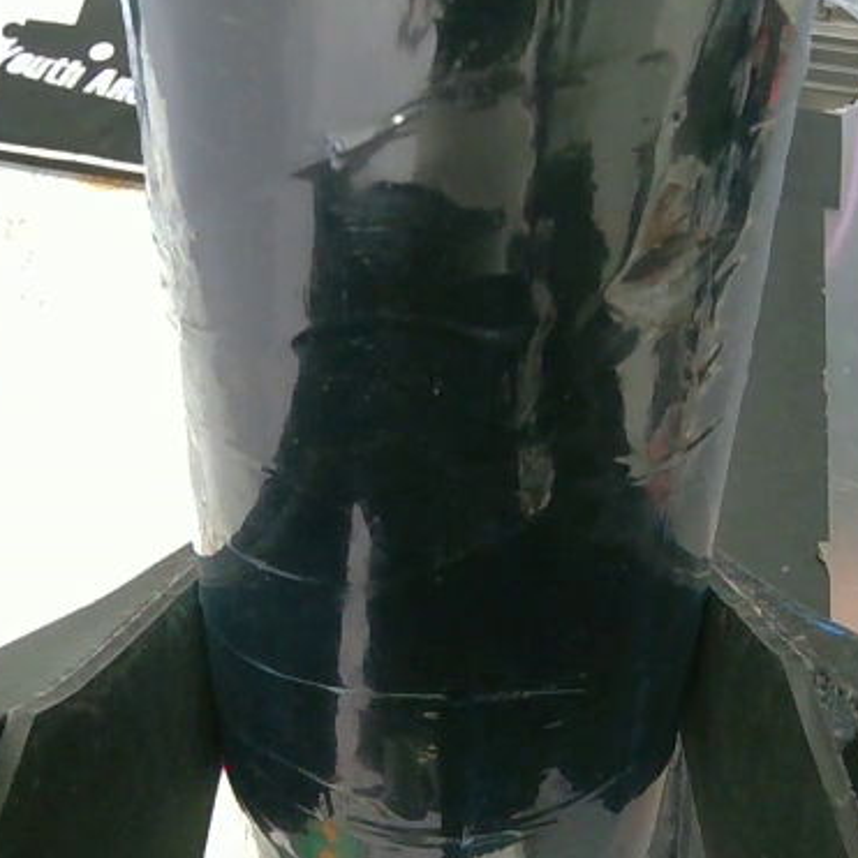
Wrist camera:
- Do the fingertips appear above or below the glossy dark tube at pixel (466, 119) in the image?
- below
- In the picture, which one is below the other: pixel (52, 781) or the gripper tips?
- pixel (52, 781)
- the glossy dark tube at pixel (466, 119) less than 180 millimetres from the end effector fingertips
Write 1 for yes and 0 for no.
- 1
